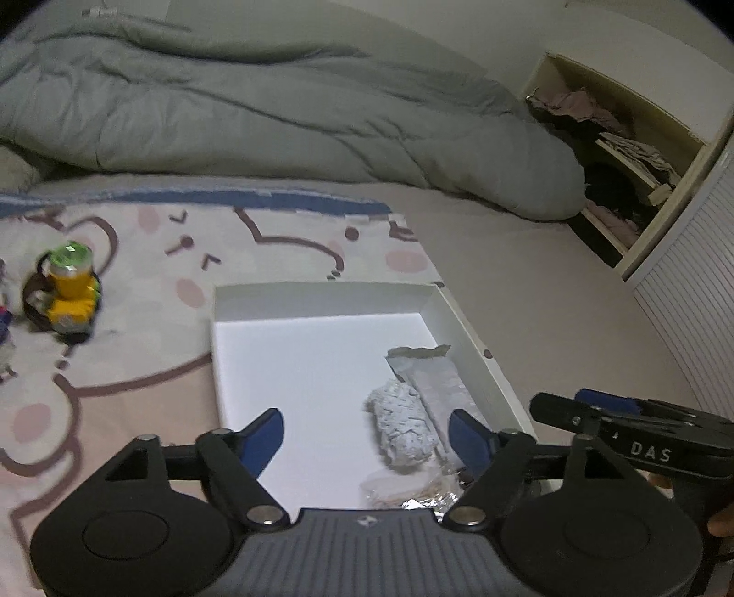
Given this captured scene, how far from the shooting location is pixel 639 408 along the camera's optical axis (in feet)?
0.626

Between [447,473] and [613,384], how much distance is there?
48.5cm

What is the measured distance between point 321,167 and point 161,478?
0.660 m

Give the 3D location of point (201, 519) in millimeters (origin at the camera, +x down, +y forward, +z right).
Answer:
(36, 55, -33)

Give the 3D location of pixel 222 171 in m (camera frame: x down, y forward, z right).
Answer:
(-0.300, 0.535, -0.263)

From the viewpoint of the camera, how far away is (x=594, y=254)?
99.7cm

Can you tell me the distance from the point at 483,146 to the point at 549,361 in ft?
2.033

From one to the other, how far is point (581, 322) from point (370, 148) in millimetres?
594

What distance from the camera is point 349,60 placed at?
74.2cm

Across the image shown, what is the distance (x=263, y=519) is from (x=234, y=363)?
27.9cm

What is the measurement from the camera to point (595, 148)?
102.4 centimetres

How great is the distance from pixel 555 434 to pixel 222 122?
2.465 feet

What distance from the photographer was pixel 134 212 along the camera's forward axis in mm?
355

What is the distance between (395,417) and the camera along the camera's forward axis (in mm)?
294

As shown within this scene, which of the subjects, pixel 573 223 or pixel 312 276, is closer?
pixel 312 276

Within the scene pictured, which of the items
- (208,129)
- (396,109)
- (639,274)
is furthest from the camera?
(639,274)

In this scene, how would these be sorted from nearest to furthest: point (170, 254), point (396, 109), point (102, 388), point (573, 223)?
point (102, 388), point (170, 254), point (396, 109), point (573, 223)

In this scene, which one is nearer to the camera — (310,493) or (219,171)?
(310,493)

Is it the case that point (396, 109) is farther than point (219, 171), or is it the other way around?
point (396, 109)

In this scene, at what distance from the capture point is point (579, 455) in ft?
0.250

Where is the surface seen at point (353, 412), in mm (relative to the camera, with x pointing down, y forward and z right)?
(74, 327, -13)

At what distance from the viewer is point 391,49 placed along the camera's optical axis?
857 mm

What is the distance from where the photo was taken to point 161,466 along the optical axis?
0.235ft
